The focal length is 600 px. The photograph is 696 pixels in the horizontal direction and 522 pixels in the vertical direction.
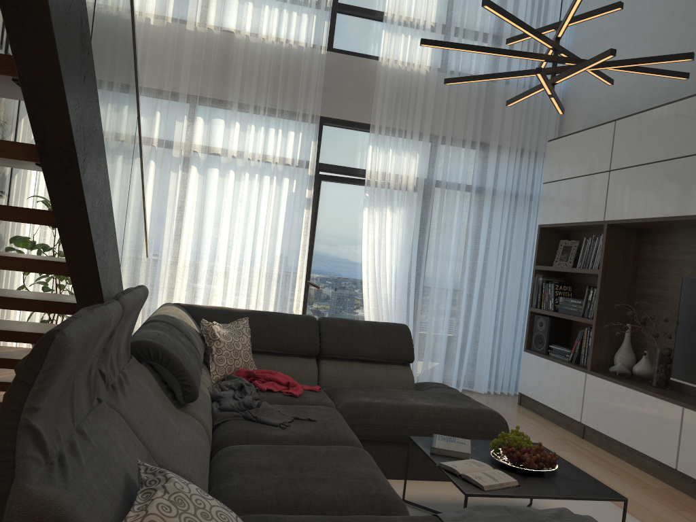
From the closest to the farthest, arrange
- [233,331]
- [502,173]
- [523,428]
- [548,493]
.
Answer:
[548,493] < [233,331] < [523,428] < [502,173]

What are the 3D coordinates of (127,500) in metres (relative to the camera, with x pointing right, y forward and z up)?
(-0.50, 1.37, -0.54)

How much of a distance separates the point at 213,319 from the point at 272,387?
760mm

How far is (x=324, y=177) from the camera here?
5.98 m

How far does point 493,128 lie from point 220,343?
12.1ft

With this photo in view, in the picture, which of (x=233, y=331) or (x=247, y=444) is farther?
(x=233, y=331)

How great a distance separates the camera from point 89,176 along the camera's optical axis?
1791 mm

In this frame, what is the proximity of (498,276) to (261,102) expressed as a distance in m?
2.81

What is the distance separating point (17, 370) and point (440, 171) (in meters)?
5.07

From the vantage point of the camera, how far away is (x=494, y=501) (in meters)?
3.11

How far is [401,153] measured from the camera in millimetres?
5656

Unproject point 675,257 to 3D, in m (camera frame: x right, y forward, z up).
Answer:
(2.36, 4.34, 0.03)

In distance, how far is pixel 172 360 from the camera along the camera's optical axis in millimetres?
2375

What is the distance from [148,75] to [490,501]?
425 centimetres

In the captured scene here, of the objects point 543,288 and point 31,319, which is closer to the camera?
point 31,319

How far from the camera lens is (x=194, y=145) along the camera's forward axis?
5.41 metres

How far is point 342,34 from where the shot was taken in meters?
5.84

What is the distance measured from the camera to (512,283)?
5.95 metres

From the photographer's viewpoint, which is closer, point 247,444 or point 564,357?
point 247,444

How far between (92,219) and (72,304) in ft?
2.23

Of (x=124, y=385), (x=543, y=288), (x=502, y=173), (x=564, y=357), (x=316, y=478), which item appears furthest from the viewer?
(x=502, y=173)

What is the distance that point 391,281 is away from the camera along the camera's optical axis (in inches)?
221

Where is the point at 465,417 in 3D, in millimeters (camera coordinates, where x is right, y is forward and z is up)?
(649, 3338, -868)
